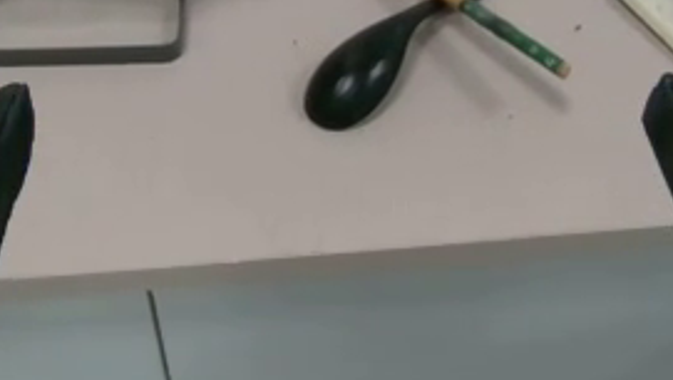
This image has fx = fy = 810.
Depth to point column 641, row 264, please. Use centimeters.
About 40.5 cm.
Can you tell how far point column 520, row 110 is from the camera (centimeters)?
40.9 cm, roughly.
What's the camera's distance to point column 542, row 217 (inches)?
Maybe 14.3 in.
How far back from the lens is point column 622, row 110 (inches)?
Around 16.3 in.
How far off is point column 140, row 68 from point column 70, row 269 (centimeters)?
Estimated: 12.8 cm.
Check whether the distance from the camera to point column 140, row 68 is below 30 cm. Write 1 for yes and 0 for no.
0
